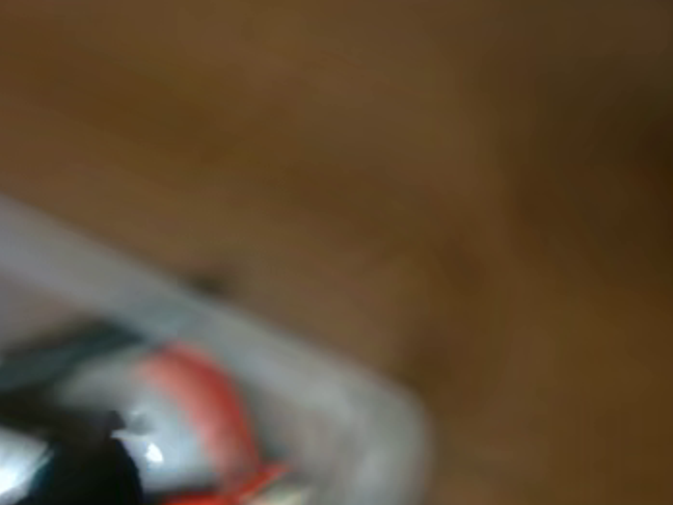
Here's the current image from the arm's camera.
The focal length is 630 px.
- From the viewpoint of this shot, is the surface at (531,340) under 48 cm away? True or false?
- true
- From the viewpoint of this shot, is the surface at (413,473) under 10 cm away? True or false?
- false
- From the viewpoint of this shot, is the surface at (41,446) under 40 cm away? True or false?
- true
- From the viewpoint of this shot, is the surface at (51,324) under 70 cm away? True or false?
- true
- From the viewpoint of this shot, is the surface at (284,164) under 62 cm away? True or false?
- true
